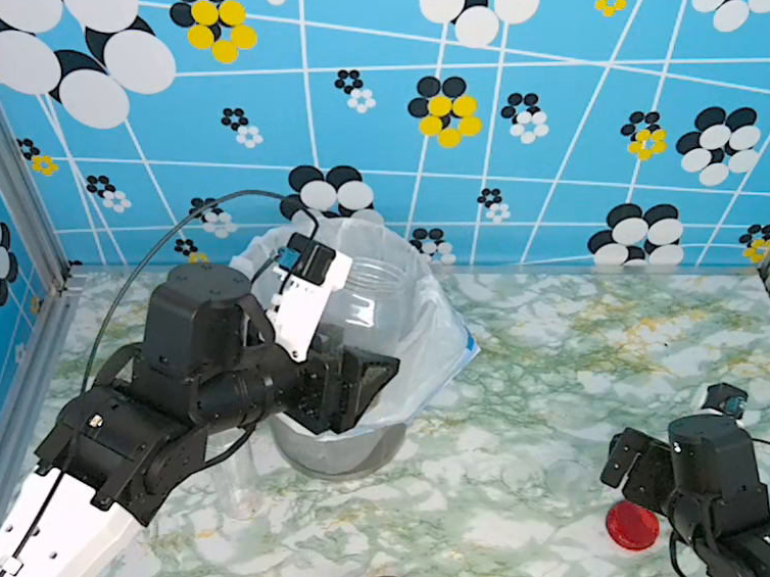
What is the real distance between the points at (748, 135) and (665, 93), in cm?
15.6
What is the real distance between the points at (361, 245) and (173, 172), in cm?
37.5
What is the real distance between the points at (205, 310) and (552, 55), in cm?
69.8
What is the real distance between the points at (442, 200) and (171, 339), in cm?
76.4
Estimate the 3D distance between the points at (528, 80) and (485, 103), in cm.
6.6
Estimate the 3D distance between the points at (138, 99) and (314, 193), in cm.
28.2
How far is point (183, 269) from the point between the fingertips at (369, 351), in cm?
21.2
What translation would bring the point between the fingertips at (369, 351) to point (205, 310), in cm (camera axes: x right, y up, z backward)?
-10.6, 3.0, 18.9
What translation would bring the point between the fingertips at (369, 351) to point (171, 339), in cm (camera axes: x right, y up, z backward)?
-12.8, 1.2, 19.1
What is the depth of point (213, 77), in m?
1.001
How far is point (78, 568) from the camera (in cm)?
44.2
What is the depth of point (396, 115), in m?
1.056
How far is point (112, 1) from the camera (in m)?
0.925
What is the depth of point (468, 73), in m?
1.010
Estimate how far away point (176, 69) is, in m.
0.999
